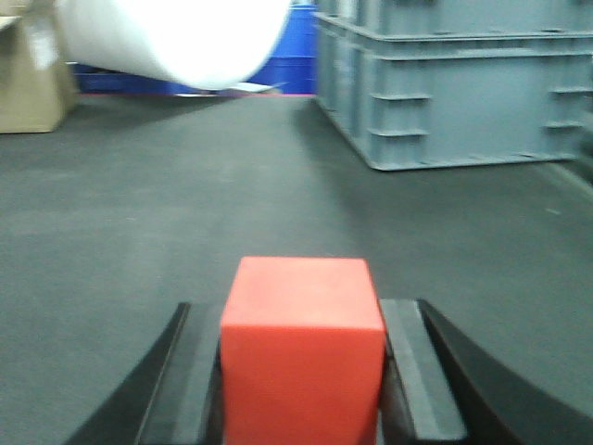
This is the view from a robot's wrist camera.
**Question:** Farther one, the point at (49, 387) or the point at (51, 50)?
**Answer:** The point at (51, 50)

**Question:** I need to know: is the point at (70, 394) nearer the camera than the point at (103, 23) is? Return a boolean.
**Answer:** True

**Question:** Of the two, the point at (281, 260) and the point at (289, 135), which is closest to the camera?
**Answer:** The point at (281, 260)

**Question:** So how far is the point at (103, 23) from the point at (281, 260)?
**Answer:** 1.151 m

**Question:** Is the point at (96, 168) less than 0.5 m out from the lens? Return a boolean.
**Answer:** False

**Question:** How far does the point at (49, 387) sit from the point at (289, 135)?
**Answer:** 0.745 m

